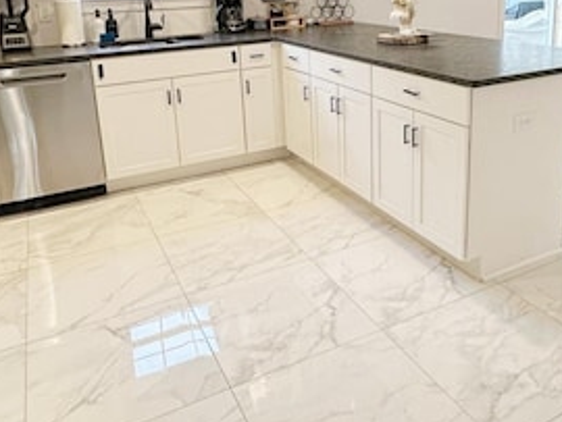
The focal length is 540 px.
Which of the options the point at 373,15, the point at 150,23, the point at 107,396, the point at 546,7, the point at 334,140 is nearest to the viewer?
the point at 107,396

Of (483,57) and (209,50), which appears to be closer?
(483,57)

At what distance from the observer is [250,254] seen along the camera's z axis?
2.82 meters

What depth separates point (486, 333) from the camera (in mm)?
2141

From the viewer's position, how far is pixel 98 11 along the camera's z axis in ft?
12.1

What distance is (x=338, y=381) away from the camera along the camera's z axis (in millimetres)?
1988

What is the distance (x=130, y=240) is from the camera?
10.0ft

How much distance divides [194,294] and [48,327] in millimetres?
582

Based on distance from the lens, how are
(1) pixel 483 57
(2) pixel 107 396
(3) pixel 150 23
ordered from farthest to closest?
1. (3) pixel 150 23
2. (1) pixel 483 57
3. (2) pixel 107 396

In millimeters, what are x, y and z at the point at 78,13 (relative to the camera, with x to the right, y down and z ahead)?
(-1332, -1321, 3474)

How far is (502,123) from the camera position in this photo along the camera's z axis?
2171 mm

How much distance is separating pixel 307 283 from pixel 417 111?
93cm

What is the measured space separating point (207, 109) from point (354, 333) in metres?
1.99

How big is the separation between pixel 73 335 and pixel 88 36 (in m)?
2.23

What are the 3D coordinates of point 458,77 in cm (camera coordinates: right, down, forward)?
(72, -54, 205)

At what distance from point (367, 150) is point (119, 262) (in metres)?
1.38

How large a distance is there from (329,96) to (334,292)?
123cm

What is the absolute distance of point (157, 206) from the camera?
3.44 metres

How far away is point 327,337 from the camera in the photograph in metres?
2.20

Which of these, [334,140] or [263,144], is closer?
[334,140]

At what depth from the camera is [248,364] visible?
2102 millimetres

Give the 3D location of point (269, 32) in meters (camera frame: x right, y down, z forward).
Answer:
(-0.08, -1.35, 3.87)

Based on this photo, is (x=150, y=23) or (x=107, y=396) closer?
(x=107, y=396)
